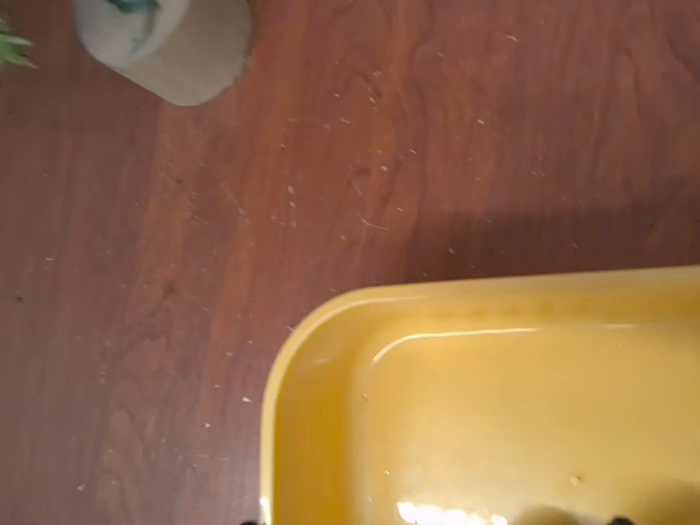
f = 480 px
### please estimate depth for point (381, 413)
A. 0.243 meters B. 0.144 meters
A

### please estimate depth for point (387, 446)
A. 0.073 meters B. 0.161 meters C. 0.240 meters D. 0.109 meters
C

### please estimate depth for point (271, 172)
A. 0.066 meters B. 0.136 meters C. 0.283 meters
C

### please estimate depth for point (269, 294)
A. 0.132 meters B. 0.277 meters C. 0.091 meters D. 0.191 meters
B

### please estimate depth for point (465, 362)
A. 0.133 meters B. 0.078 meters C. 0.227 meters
C

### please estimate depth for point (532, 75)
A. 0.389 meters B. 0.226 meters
B

